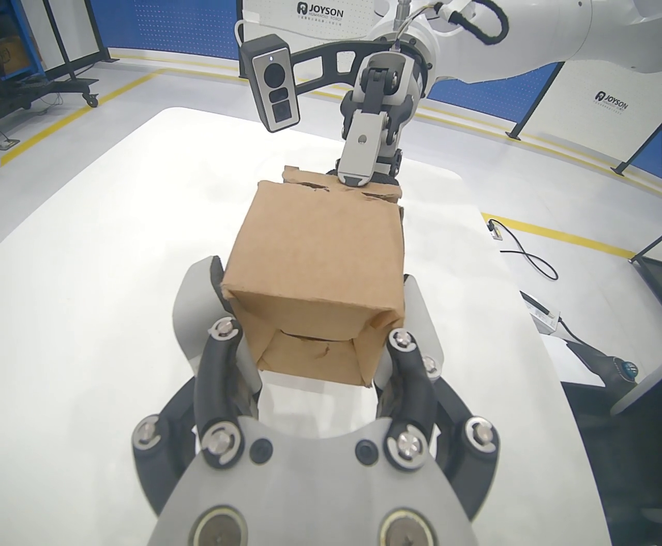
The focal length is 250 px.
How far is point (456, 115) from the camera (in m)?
2.585
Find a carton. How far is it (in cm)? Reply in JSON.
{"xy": [315, 248], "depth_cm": 10.4}
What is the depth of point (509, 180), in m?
1.902
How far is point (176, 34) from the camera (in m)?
2.223
